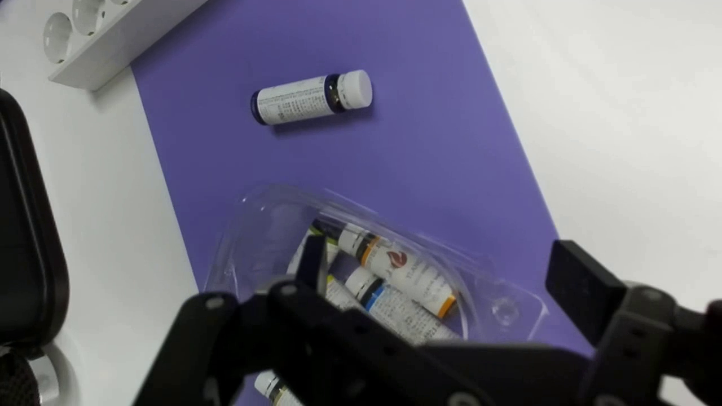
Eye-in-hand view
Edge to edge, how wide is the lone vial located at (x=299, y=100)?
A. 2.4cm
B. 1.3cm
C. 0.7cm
A
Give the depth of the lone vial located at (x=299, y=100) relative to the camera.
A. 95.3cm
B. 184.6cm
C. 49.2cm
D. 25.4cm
D
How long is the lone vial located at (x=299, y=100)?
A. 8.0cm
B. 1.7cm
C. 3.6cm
A
